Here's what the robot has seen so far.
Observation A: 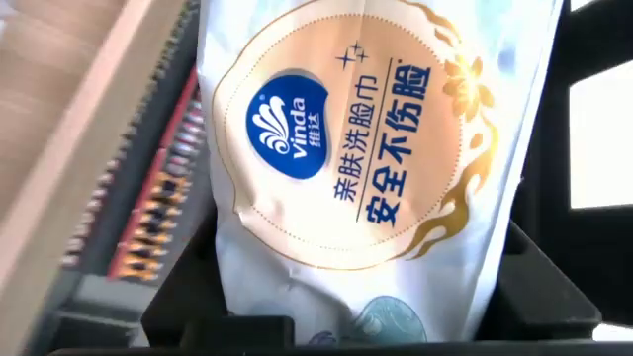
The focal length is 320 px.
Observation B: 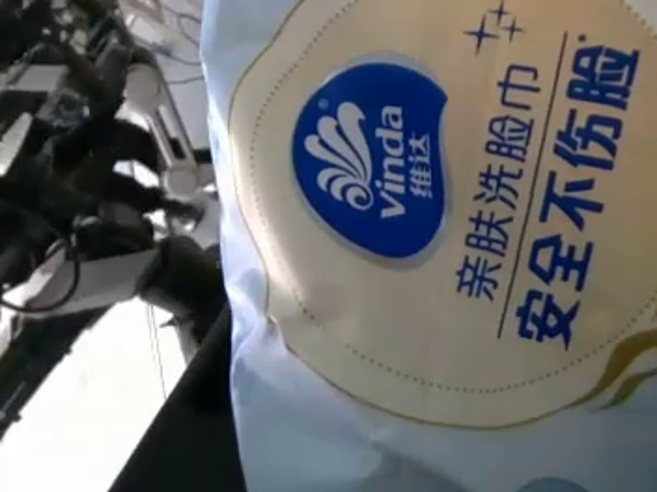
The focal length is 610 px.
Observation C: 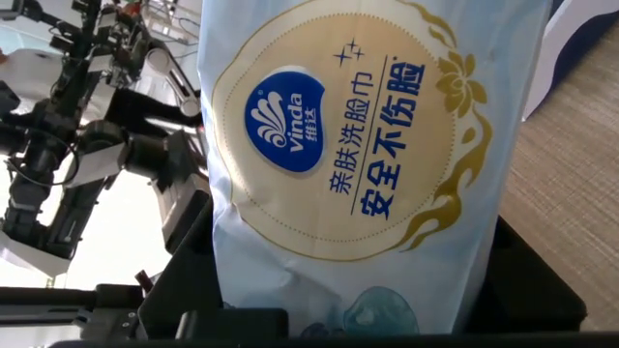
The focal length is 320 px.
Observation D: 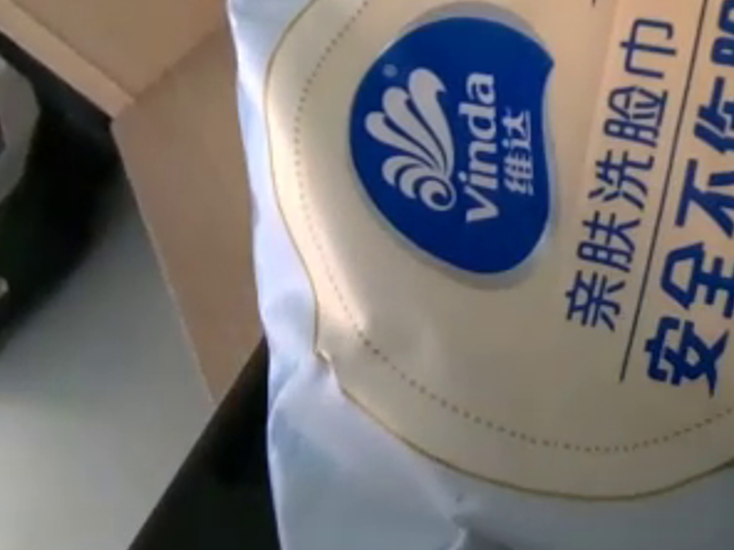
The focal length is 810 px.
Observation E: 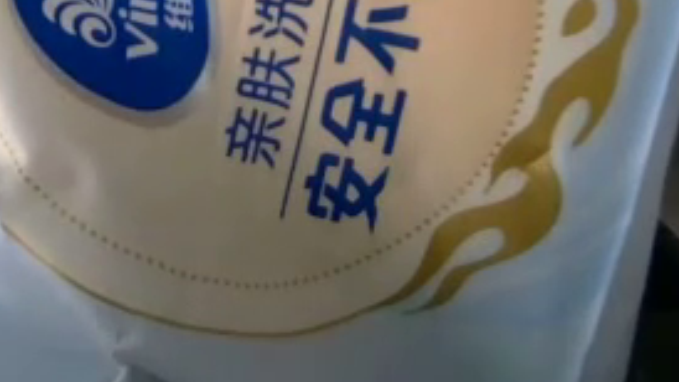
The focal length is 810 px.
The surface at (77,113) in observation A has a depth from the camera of 376 mm.
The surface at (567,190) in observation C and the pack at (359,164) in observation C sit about 228 mm from each other.
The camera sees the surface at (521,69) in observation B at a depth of 63 mm.
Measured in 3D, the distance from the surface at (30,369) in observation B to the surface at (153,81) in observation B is 1058 mm.
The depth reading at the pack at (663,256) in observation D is 65 mm.
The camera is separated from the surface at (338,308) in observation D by 74 mm.
